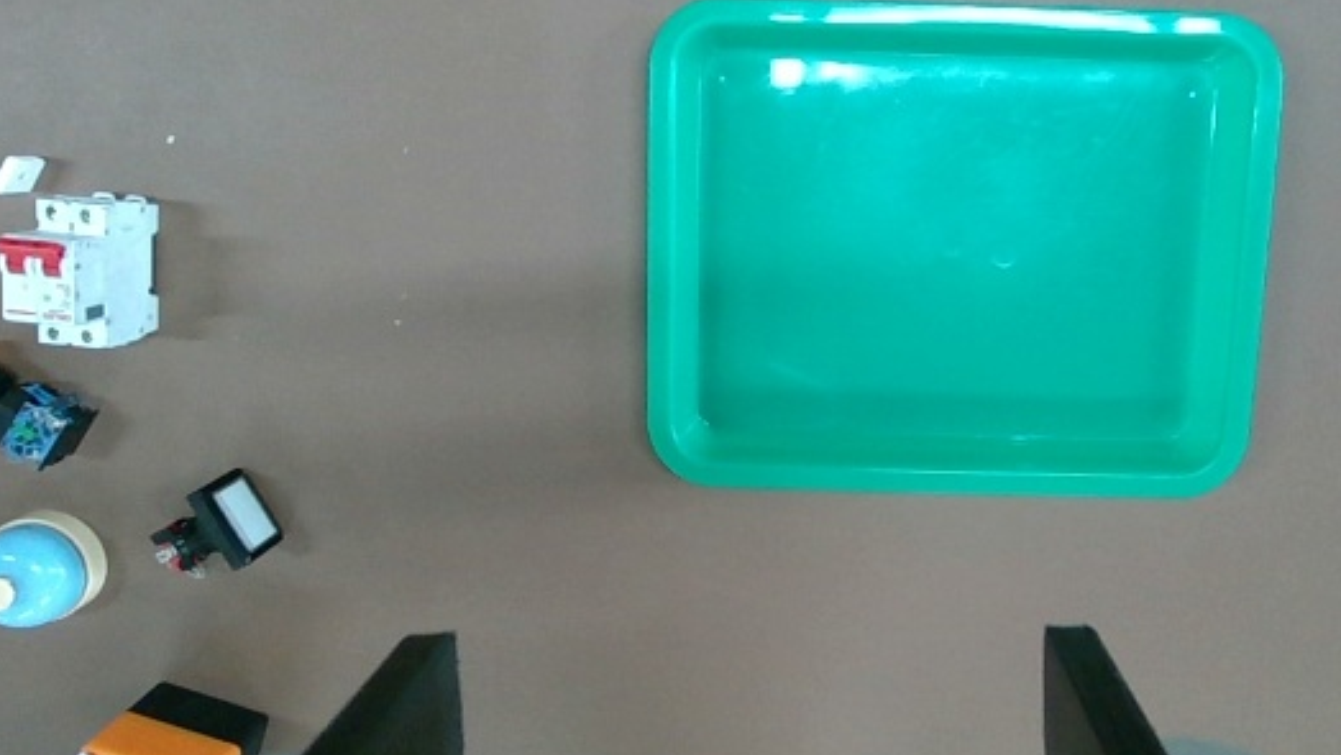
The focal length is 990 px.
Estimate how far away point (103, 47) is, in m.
0.535
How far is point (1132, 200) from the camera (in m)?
0.548
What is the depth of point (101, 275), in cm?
50.9
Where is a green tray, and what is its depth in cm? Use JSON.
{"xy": [953, 477], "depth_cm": 54.5}
